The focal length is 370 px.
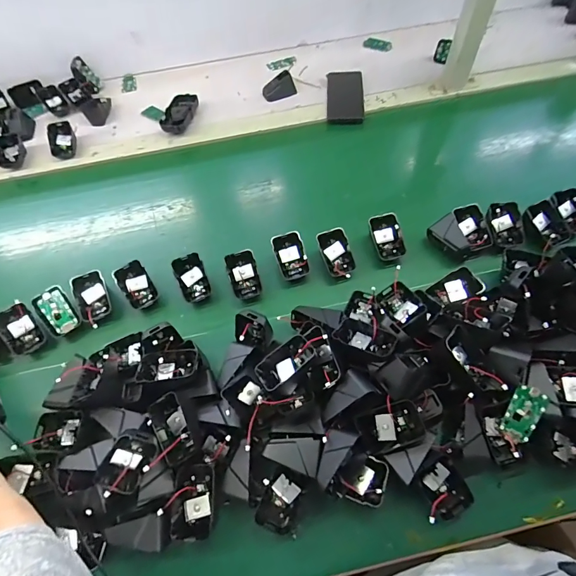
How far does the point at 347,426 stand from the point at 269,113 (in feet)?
2.048

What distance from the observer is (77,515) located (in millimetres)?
374

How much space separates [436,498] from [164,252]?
0.498 metres

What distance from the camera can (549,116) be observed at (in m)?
0.814

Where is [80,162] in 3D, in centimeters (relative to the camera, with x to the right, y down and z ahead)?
(-40.3, -24.3, 70.9)

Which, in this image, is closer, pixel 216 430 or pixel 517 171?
pixel 216 430

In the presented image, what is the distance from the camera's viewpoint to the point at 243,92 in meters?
0.793

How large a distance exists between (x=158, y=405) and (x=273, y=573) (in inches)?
8.46

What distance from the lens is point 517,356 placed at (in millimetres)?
404

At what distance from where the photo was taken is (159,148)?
0.731 m

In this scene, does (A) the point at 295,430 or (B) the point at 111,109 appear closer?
(A) the point at 295,430

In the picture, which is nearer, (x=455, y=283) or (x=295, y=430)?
(x=295, y=430)

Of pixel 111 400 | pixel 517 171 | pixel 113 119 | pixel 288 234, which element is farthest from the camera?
pixel 113 119

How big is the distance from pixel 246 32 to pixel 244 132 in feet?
1.037

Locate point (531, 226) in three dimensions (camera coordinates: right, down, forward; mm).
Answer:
(362, -91, 544)

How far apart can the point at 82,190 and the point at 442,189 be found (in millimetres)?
738

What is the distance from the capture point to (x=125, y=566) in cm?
37.4

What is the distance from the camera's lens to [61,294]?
1.719 ft

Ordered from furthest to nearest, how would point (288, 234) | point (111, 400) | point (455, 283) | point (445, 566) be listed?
point (288, 234), point (455, 283), point (111, 400), point (445, 566)

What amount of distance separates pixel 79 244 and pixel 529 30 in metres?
1.234

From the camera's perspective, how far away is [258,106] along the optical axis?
2.524ft

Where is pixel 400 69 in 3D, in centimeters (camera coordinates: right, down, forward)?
(24.5, -47.4, 79.5)

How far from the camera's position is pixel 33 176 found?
2.328ft
